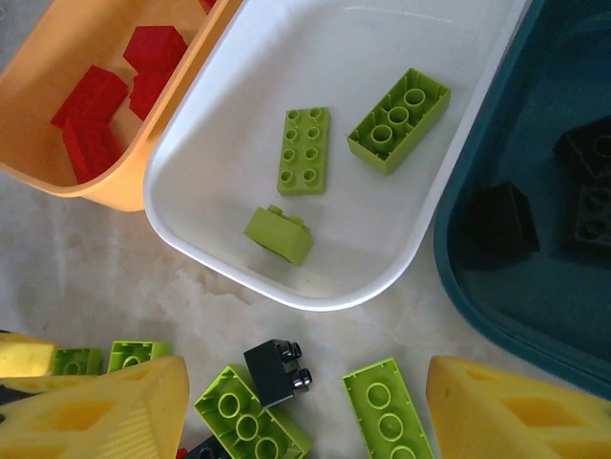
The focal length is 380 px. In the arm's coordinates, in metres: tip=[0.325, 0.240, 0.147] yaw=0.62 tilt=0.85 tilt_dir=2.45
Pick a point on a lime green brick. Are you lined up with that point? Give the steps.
Lime green brick: pixel (283, 234)
Where the gripper would land, going straight down: (370, 375)
Gap right in the image ≈ -0.043 m
Gap up in the image ≈ 0.077 m
Image right, in the arm's axes = (cos(yaw), sin(yaw)) = (cos(0.62), sin(0.62)) = (0.814, 0.581)
Image up, in the arm's axes = (-sin(yaw), cos(yaw)) = (-0.581, 0.814)
Move = gap right · image right + gap up · image up = -0.043 · (0.814, 0.581) + 0.077 · (-0.581, 0.814) = (-0.080, 0.038) m
Goal = tip + move = (0.325, 0.240) + (-0.080, 0.038) = (0.245, 0.278) m
Length of the move = √((-0.080)² + 0.038²) = 0.089 m
Lined up (within 0.02 m)? 0.089 ≥ 0.02, so no
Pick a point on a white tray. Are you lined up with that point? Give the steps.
White tray: pixel (287, 54)
Where the gripper would land, going straight down: (370, 375)
Gap right in the image ≈ -0.048 m
Gap up in the image ≈ 0.232 m
Image right, in the arm's axes = (cos(yaw), sin(yaw)) = (cos(0.62), sin(0.62)) = (0.814, 0.581)
Image up, in the arm's axes = (-sin(yaw), cos(yaw)) = (-0.581, 0.814)
Move = gap right · image right + gap up · image up = -0.048 · (0.814, 0.581) + 0.232 · (-0.581, 0.814) = (-0.174, 0.161) m
Goal = tip + move = (0.325, 0.240) + (-0.174, 0.161) = (0.151, 0.401) m
Length of the move = √((-0.174)² + 0.161²) = 0.237 m
Lined up (within 0.02 m)? 0.237 ≥ 0.02, so no
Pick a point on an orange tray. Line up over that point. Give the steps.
Orange tray: pixel (79, 33)
Where the gripper would land, going straight down: (370, 375)
Gap right in the image ≈ -0.228 m
Gap up in the image ≈ 0.277 m
Image right, in the arm's axes = (cos(yaw), sin(yaw)) = (cos(0.62), sin(0.62)) = (0.814, 0.581)
Image up, in the arm's axes = (-sin(yaw), cos(yaw)) = (-0.581, 0.814)
Move = gap right · image right + gap up · image up = -0.228 · (0.814, 0.581) + 0.277 · (-0.581, 0.814) = (-0.347, 0.093) m
Goal = tip + move = (0.325, 0.240) + (-0.347, 0.093) = (-0.022, 0.333) m
Length of the move = √((-0.347)² + 0.093²) = 0.359 m
Lined up before the move (within 0.02 m)? 0.359 ≥ 0.02, so no
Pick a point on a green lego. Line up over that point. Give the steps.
Green lego: pixel (406, 114)
Where the gripper would land, going straight down: (370, 375)
Gap right in the image ≈ 0.035 m
Gap up in the image ≈ 0.153 m
Image right, in the arm's axes = (cos(yaw), sin(yaw)) = (cos(0.62), sin(0.62)) = (0.814, 0.581)
Image up, in the arm's axes = (-sin(yaw), cos(yaw)) = (-0.581, 0.814)
Move = gap right · image right + gap up · image up = 0.035 · (0.814, 0.581) + 0.153 · (-0.581, 0.814) = (-0.060, 0.145) m
Goal = tip + move = (0.325, 0.240) + (-0.060, 0.145) = (0.265, 0.385) m
Length of the move = √((-0.060)² + 0.145²) = 0.157 m
Lined up before the move (within 0.02 m)? 0.157 ≥ 0.02, so no
